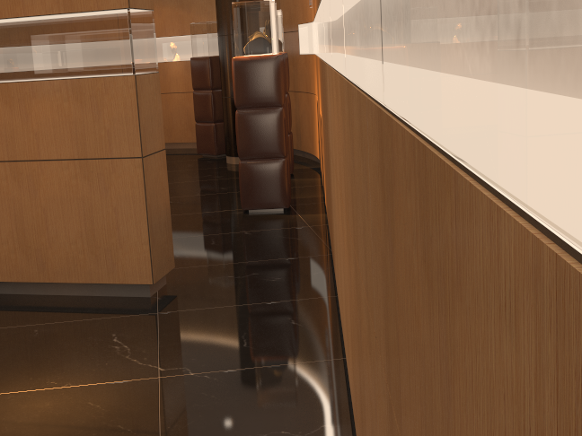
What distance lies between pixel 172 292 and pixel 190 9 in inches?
326

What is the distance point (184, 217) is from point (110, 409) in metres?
4.17

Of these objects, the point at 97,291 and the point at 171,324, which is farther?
the point at 97,291

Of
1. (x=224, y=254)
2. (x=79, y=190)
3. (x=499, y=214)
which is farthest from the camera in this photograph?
(x=224, y=254)

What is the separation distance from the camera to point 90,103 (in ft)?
16.2

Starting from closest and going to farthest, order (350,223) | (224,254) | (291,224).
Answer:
(350,223)
(224,254)
(291,224)

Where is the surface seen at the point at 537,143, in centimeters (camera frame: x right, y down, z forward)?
(14, -4, 45)

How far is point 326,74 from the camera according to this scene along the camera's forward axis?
15.6 feet

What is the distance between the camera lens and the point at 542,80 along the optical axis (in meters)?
0.43

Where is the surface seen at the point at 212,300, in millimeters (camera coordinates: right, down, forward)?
(-503, 523, 5081)

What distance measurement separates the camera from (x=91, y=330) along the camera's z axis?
462 cm

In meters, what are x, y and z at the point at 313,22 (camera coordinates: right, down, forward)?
(0.27, -2.45, 9.93)

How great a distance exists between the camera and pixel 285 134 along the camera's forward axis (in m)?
7.52

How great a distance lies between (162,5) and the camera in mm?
12741

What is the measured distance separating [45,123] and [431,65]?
4.58 meters

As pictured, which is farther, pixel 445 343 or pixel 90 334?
pixel 90 334

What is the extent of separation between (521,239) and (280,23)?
9.17 metres

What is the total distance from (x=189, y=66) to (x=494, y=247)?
12636mm

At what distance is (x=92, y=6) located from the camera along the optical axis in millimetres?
4788

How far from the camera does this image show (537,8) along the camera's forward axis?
1.43 ft

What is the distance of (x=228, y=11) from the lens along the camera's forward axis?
416 inches

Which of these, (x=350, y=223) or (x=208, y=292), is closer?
(x=350, y=223)

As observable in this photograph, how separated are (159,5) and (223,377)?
9.99 metres
